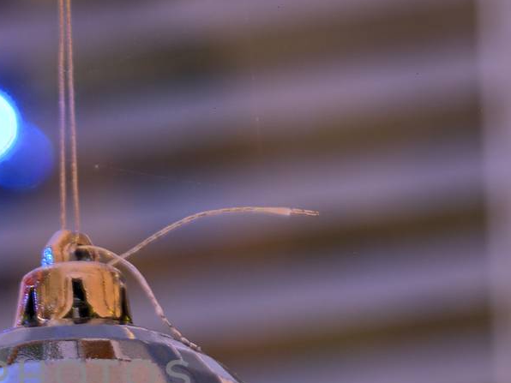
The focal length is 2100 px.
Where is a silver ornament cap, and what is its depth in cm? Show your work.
Location: (72, 287)
Endpoints: (21, 285), (127, 290)
Size in pixels = sqrt((127 - 21)^2 + (290 - 285)^2) = 106 px
Actual size ≈ 1.2 cm
Depth = focal length * actual size / size in pixels = 2100 * 1.2 / 106 = 23.8 cm
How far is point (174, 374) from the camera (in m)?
0.22
